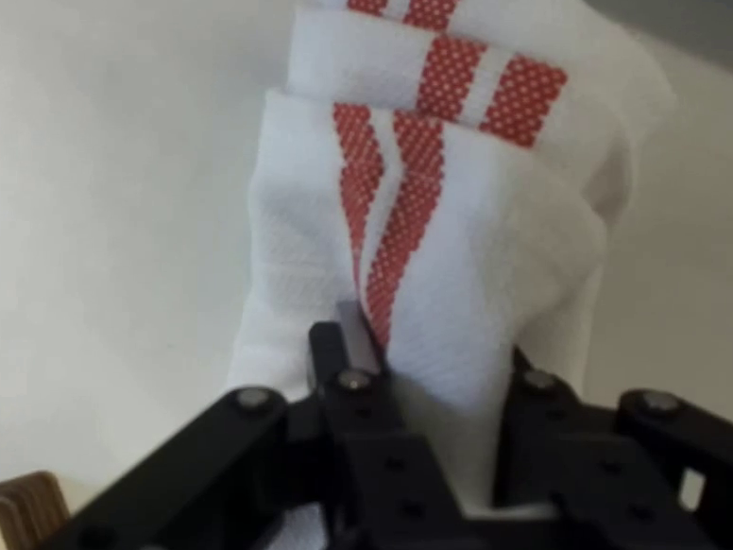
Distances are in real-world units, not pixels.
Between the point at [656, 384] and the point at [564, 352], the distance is 26 mm.
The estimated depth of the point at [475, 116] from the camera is 149 mm.
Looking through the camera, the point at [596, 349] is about 180 mm away.
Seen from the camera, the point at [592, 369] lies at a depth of 181 mm.
